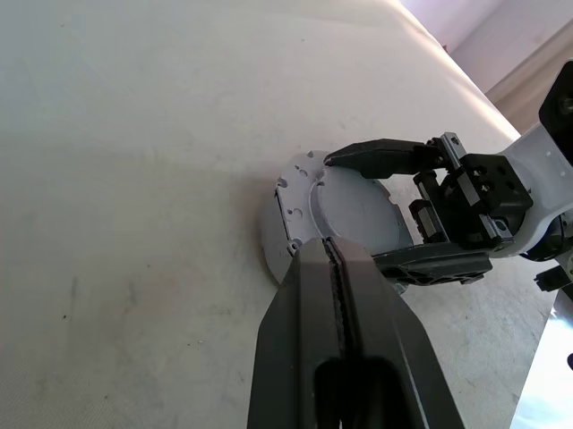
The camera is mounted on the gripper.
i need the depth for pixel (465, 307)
About 280 mm
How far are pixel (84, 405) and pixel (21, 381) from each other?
About 23 mm
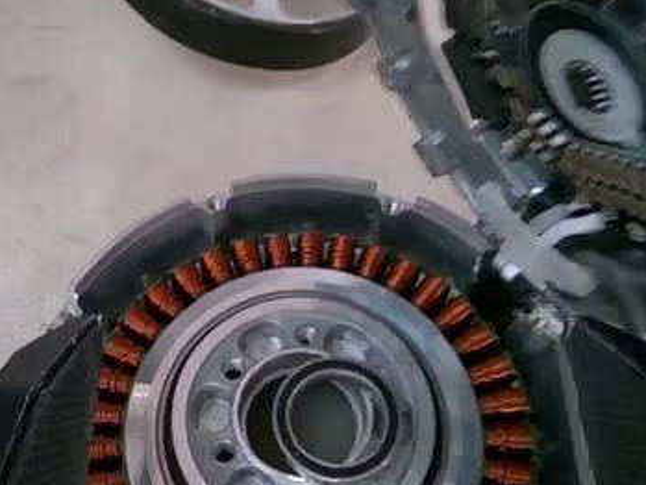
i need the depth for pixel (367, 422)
About 117 mm
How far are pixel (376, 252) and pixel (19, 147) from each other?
About 97 mm
